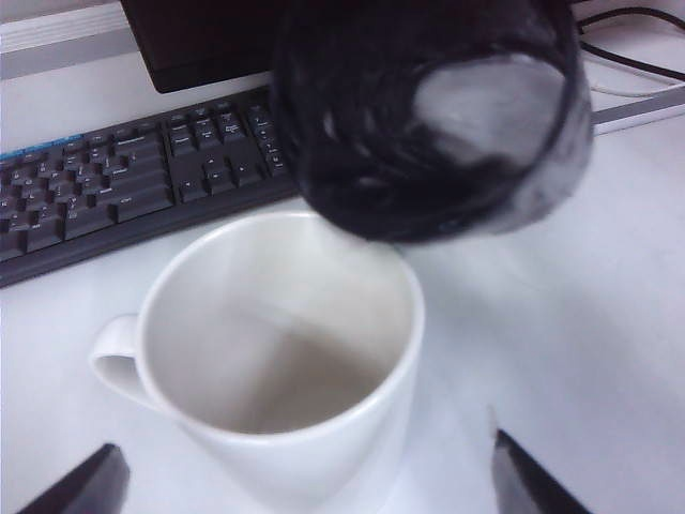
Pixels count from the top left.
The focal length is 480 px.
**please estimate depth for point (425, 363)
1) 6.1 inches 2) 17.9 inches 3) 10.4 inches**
3)

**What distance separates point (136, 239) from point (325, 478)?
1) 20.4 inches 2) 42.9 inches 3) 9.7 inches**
3)

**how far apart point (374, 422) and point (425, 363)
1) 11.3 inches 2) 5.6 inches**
2)

